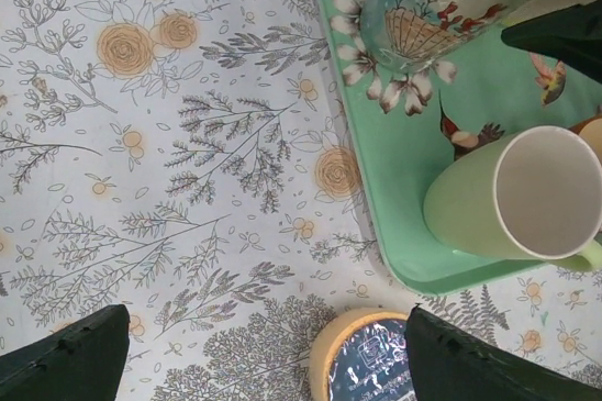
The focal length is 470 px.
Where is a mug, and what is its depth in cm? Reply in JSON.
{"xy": [515, 198], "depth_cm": 34.6}
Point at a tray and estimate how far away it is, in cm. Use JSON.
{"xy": [405, 153], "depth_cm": 37.7}
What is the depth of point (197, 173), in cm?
34.9
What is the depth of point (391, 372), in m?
0.334
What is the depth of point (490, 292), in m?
0.395
